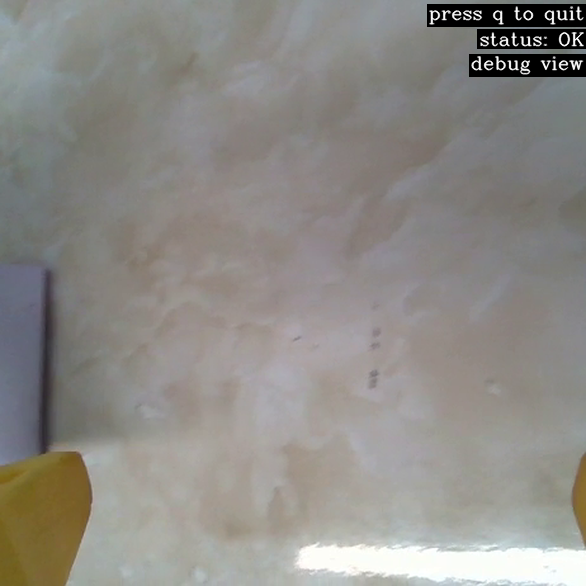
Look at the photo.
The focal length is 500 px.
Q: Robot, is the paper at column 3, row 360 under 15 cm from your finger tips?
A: no
